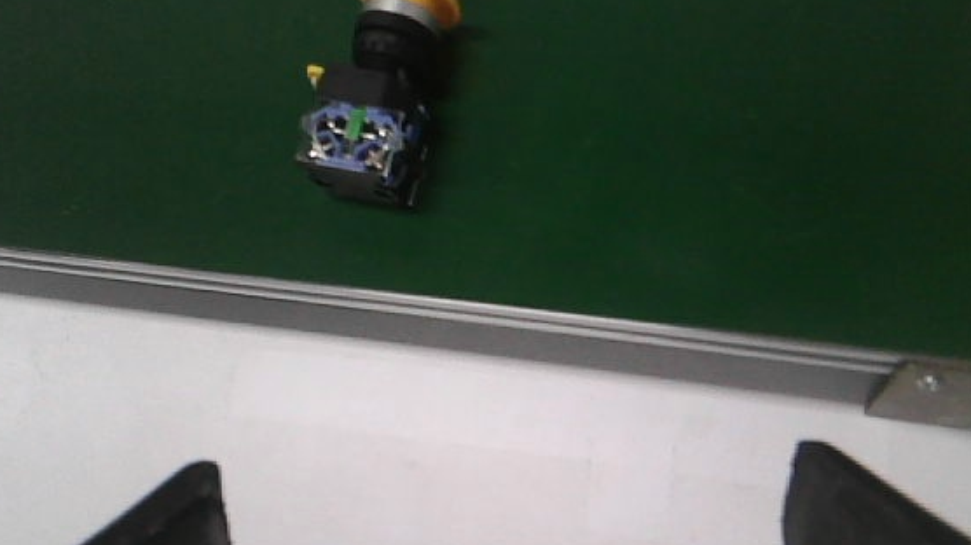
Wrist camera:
The bracket lies at roughly 25.7 cm from the camera.
The horizontal offset in the image from the tool tip to the bracket is 13.7 cm right.
Moving straight along its axis, the tool tip reaches the level of the belt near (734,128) after 18.0 cm.
I need to move sideways to line up with the belt, and the move is 7.4 cm right.
In the gripper's frame, the belt sits relative to its pointing line, up or down, at 2.0 cm up.
